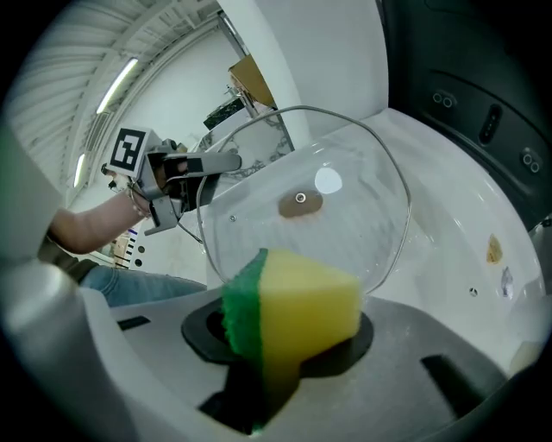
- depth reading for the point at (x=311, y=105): 19.4 cm.
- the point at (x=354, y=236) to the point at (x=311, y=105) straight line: 24.6 cm.
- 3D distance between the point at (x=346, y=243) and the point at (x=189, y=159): 25.7 cm.
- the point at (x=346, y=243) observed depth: 18.8 cm.
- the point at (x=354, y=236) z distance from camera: 18.7 cm.
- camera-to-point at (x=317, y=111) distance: 20.5 cm.
